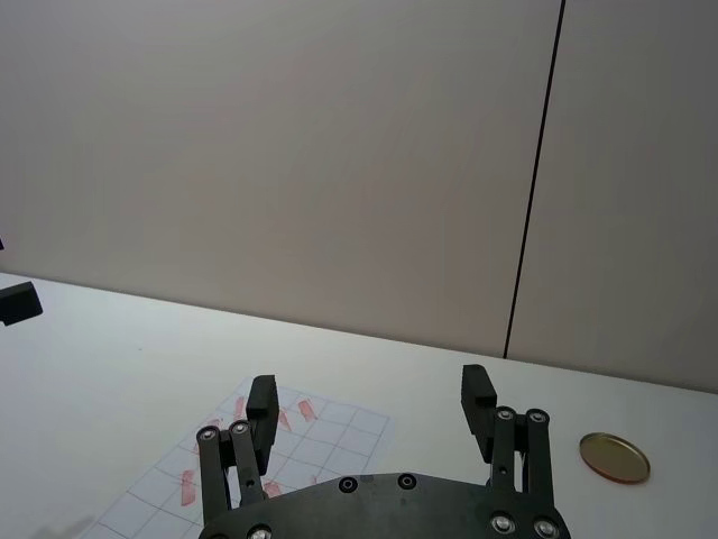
Q: How much distance separates the camera from the spot at pixel (x=26, y=322), in mm? Write numbers in words.
A: Six hundred sixty-two millimetres.
Q: What's the depth of the spot at pixel (x=343, y=166) in this frame, in mm? Write numbers in words.
A: Five hundred seventy millimetres.
Q: Which one is more in the foreground, the spot at pixel (x=248, y=240) or the spot at pixel (x=553, y=413)?
A: The spot at pixel (x=553, y=413).
Q: Q: distance between the spot at pixel (x=423, y=174) and the spot at pixel (x=343, y=166), in mm? Write numbers in words.
A: One hundred four millimetres.
Q: Checking: how far is the spot at pixel (x=551, y=426) from my camera right now, in mm? Write numbers in words.
A: Four hundred eighty-six millimetres.
Q: At what distance from the camera does the spot at pixel (x=423, y=174) appear, in mm? Write numbers in words.
A: Five hundred forty-two millimetres.
Q: Give an estimate of the distance between the spot at pixel (x=551, y=426) and the spot at pixel (x=553, y=413). (Unit: mm) Write numbers in words.
A: Twenty millimetres.
Q: Distance from the spot at pixel (x=248, y=240) to the spot at pixel (x=503, y=135), in mm? Write numbers in words.
A: Three hundred eighty millimetres.
